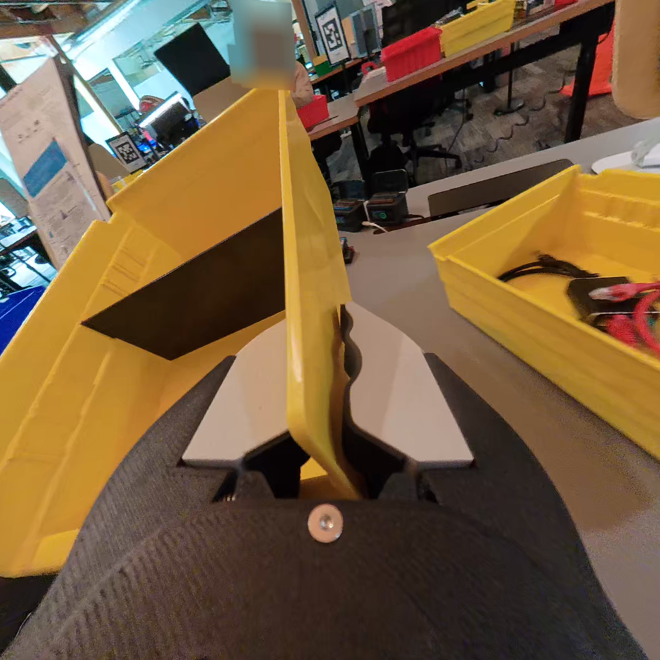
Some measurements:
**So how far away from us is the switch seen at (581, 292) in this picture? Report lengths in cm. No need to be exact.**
Roughly 30 cm.

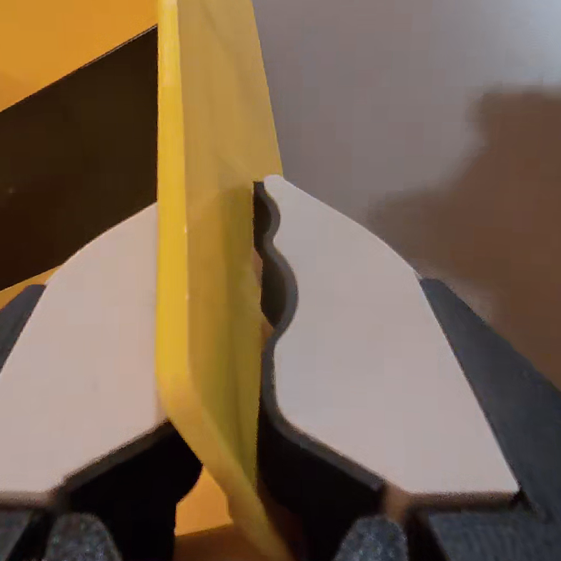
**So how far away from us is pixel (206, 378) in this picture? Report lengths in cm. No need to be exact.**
Roughly 8 cm.

